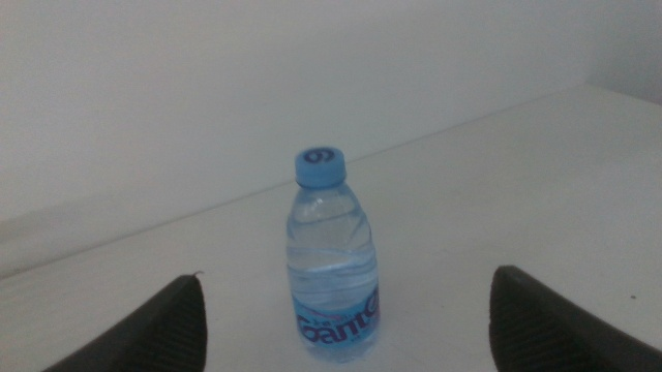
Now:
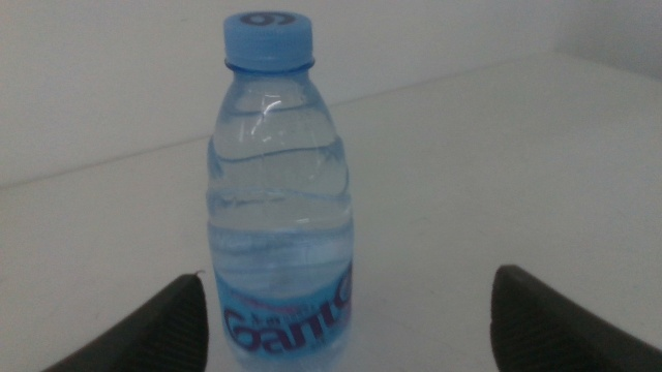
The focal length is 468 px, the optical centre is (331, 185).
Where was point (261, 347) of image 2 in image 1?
[319, 339]
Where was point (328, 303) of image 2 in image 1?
[360, 313]
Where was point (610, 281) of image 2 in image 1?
[579, 296]
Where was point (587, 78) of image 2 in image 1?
[607, 109]
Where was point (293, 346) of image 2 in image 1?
[339, 339]
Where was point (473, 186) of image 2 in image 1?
[485, 219]
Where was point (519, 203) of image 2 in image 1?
[520, 233]
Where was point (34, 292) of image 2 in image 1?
hidden
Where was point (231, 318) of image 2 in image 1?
[301, 321]
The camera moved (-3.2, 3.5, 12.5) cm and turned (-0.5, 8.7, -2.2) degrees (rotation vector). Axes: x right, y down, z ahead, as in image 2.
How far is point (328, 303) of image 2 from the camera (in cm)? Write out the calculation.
Match in image 1: (360, 313)
Lens distortion: small
Corrected for the turn = (360, 313) rotated by (0.5, -8.7, 2.2) degrees = (284, 309)
Parallax in x = 284 − 328 = -44 px
Pixels from centre = 284 − 331 = -47 px
Depth = (focal length × move right − pixels from centre × move ahead) ÷ parallax = (468 × (-3.2) − (-47) × 12.5) ÷ (-44) = (-1497.6 − (-587.5)) ÷ (-44) = -910.1 ÷ (-44) = 20.7 cm
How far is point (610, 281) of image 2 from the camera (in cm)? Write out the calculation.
Match in image 1: (579, 296)
Lens distortion: small
Corrected for the turn = (579, 296) rotated by (0.5, -8.7, 2.2) degrees = (490, 292)
Parallax in x = 490 − 610 = -120 px
Pixels from centre = 490 − 331 = 159 px
Depth = (focal length × move right − pixels from centre × move ahead) ÷ parallax = (468 × (-3.2) − 159 × 12.5) ÷ (-120) = (-1497.6 − 1987.5) ÷ (-120) = -3485.1 ÷ (-120) = 29.0 cm
